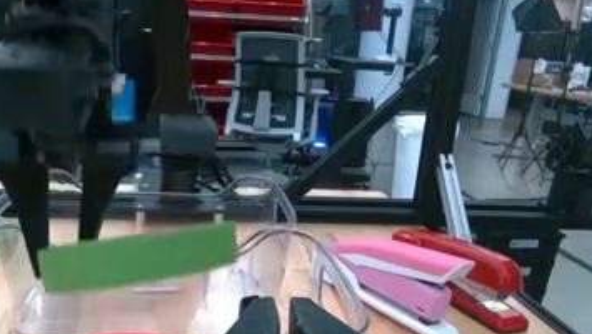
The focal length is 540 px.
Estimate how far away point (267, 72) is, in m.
3.489
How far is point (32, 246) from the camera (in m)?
0.322
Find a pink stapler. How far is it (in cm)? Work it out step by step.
Location: (401, 271)
Edges: (389, 316), (408, 245)
Apparent span = sqrt((408 - 389)^2 + (316 - 245)^2) = 73 px
Real span ≈ 7.0 cm
Depth = focal length * real span / apparent span = 540 * 7.0 / 73 = 51.8 cm
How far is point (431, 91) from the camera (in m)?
0.752
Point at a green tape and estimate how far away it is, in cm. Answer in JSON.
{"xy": [67, 269], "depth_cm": 29.0}
